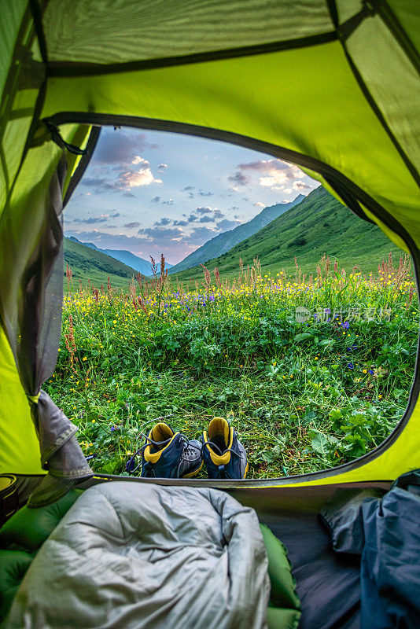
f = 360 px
camera range to the hiking boot @ 170,454 (cm)	97.5
Euclidean distance the hiking boot @ 170,454 to point 291,53 (cm)	105.9
point 367,98 depth (from camera) (cm)	87.5
sensor-to-point 368,49 distance (cm)	84.9
lens-to-point 291,53 distance (cm)	86.0
point 245,32 distance to camera (cm)	84.8
